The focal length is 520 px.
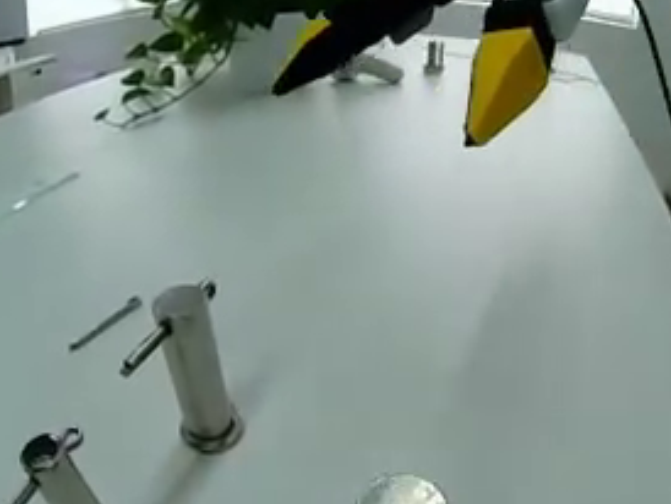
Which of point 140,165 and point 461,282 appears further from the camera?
point 140,165

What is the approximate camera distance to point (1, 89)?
98.23 inches

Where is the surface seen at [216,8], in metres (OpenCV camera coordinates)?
(-0.183, -0.365, 0.703)

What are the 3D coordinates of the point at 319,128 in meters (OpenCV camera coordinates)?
(-0.020, -0.143, 0.588)

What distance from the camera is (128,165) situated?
1.668 ft

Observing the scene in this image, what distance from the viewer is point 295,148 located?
1.726ft

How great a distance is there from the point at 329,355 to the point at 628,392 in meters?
0.142

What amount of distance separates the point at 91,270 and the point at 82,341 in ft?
0.266

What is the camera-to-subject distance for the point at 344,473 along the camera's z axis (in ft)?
0.587

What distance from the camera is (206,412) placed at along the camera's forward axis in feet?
0.600

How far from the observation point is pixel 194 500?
0.553 ft

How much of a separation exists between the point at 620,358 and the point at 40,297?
339 mm

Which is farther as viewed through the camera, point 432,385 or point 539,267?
point 539,267

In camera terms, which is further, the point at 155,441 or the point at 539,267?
the point at 539,267

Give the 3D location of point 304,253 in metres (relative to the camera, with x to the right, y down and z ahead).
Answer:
(-0.019, 0.001, 0.327)

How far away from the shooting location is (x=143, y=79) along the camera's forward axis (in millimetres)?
660

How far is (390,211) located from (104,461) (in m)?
0.264

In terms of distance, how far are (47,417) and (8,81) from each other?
304.5 cm

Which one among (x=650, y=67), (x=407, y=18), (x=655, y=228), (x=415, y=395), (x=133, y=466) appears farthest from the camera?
(x=650, y=67)

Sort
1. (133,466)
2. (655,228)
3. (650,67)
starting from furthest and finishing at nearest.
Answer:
1. (650,67)
2. (655,228)
3. (133,466)

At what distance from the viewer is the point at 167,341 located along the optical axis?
16.6 cm

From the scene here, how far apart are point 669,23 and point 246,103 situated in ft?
6.968

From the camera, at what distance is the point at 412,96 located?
0.750 m
